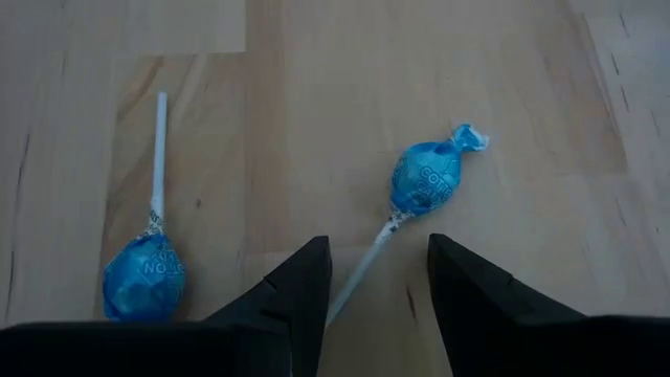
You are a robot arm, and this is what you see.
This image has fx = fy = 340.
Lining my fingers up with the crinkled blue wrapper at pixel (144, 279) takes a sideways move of 6 cm left.
